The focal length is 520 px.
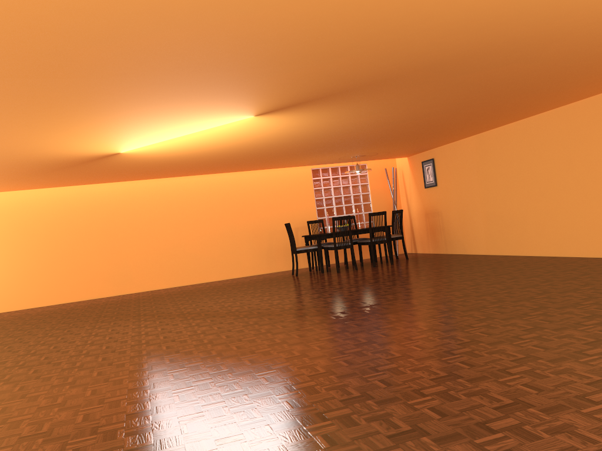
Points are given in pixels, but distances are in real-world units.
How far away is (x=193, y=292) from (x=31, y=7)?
17.8ft

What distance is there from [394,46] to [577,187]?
12.4 ft

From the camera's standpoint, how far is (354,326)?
3.58 meters

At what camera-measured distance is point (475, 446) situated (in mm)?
1578

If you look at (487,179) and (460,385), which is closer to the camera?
(460,385)

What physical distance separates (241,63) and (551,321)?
235 centimetres

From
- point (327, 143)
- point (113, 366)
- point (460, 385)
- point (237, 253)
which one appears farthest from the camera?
point (237, 253)

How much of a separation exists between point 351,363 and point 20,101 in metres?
2.58

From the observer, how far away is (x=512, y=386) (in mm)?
2048

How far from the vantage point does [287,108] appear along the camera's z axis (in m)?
4.33

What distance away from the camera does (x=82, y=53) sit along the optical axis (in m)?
2.60

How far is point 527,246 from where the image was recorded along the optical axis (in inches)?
262

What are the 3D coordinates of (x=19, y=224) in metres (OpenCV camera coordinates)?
(-4.18, -0.01, 7.75)

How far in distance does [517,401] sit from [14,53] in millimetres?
2671

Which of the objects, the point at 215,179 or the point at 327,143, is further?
the point at 215,179

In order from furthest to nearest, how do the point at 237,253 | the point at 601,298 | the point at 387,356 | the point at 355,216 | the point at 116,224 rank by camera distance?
the point at 355,216 > the point at 237,253 > the point at 116,224 > the point at 601,298 > the point at 387,356

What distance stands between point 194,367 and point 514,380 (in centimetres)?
171

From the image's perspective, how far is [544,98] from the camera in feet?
17.3

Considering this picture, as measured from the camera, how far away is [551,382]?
2.04 m

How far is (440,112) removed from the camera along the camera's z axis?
17.5 feet

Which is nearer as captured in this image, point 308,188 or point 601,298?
point 601,298

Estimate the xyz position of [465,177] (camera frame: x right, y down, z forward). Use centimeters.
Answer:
(243, -71, 772)

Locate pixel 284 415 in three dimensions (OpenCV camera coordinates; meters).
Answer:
(-0.06, 0.74, 2.04)
